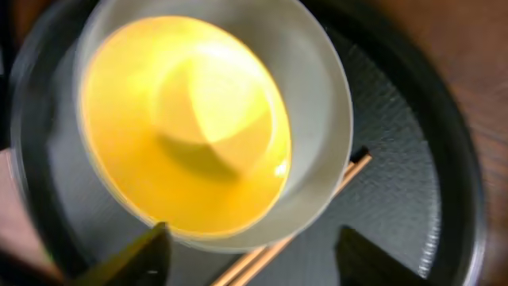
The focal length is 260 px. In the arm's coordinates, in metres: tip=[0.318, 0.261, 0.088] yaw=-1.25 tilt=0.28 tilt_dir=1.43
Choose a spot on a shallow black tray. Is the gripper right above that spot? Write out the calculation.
Shallow black tray: at (409, 202)
Going straight down, the gripper lands at: (283, 158)
Offset right in the image ≈ 0.084 m
Offset up in the image ≈ -0.028 m
Image right, in the arm's axes = (cos(yaw), sin(yaw)) = (cos(-1.25), sin(-1.25)) = (0.315, -0.949)
Image up, in the arm's axes = (-sin(yaw), cos(yaw)) = (0.949, 0.315)
Move = offset right × image right + offset up × image up = 0.084 × (0.315, -0.949) + (-0.028) × (0.949, 0.315) = (0.000, -0.089) m
New position = tip + move = (0.318, 0.261) + (0.000, -0.089) = (0.318, 0.172) m
Length of the move = √(0.000² + (-0.089)²) = 0.089 m
Lined up (within 0.02 m)? 0.089 ≥ 0.02, so no
